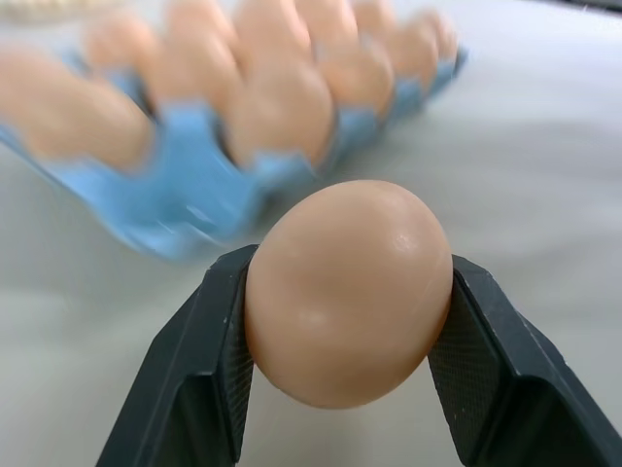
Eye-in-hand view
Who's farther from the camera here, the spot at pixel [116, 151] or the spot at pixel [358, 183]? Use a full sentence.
As for the spot at pixel [116, 151] and the spot at pixel [358, 183], the farther away is the spot at pixel [116, 151].
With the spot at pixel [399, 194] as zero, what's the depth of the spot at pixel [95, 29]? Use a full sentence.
Taking the spot at pixel [399, 194] as the reference, the spot at pixel [95, 29] is farther away by 8.8cm.
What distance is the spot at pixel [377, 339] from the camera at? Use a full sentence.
The spot at pixel [377, 339] lies at roughly 6.8cm from the camera.
